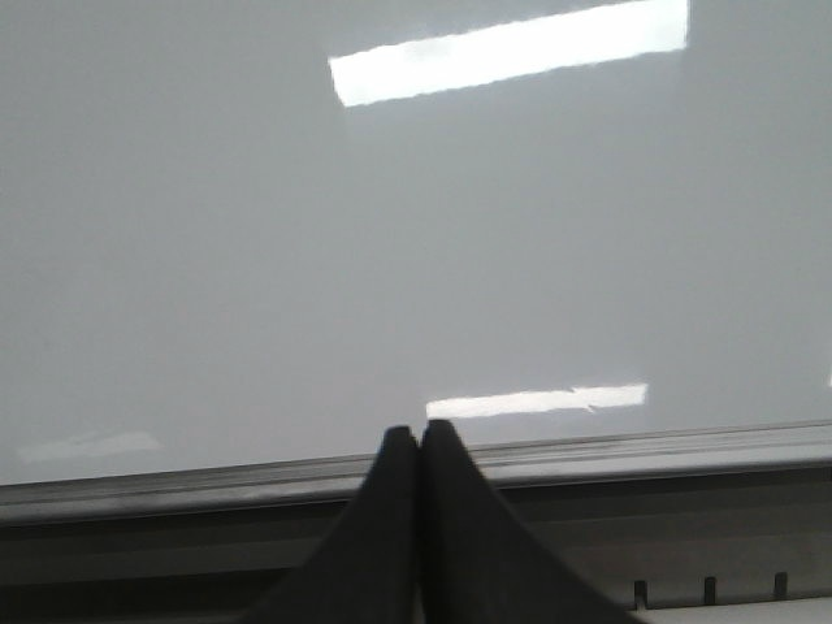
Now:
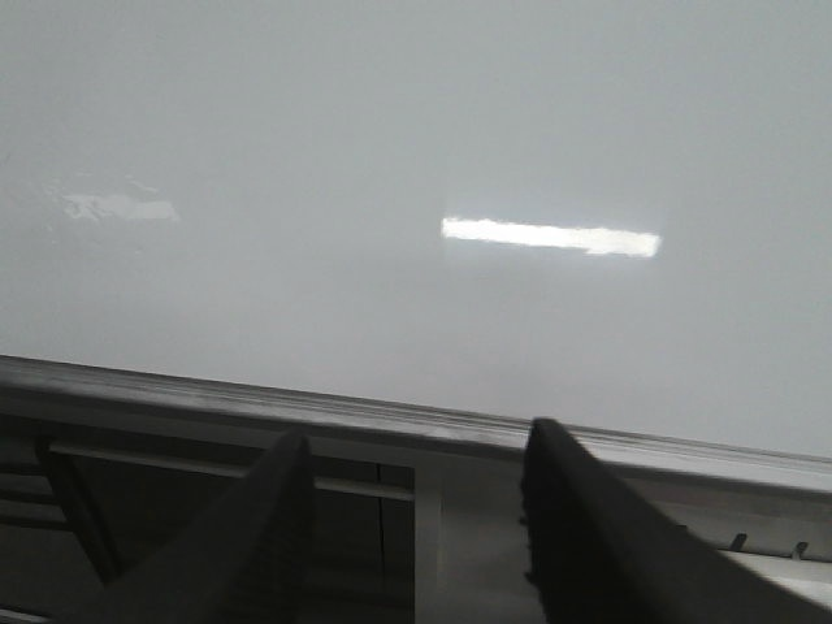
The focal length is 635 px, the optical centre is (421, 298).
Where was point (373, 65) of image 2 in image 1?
[275, 122]
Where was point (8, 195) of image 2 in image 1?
out of view
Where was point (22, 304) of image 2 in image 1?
out of view
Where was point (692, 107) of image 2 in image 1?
[578, 99]
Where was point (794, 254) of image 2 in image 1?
[717, 211]
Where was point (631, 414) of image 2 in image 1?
[601, 415]
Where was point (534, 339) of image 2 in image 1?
[479, 353]
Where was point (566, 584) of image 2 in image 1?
on the gripper
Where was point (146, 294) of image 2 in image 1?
[57, 390]
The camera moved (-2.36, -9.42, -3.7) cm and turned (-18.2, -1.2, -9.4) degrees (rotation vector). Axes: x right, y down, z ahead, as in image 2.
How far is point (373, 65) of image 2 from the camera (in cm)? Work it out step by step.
Same point in image 1: (275, 122)
Lens distortion: small
With the camera's turn undone = (275, 122) rotated by (18.2, 1.2, 9.4) degrees = (320, -149)
Disparity in y = -149 - 65 = -214 px
Pixels from centre = -149 - 298 = -447 px
Depth = (focal length * move down - pixels from centre * move ahead) / disparity = (635 * (-9.42) - (-447) * (-3.7)) / (-214) = (-5981.7 - 1653.9) / (-214) = -7635.6 / (-214) = 35.7 cm
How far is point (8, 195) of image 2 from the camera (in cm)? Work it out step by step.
Same point in image 1: out of view, so can't triangulate
Estimated depth ~ 40.4 cm
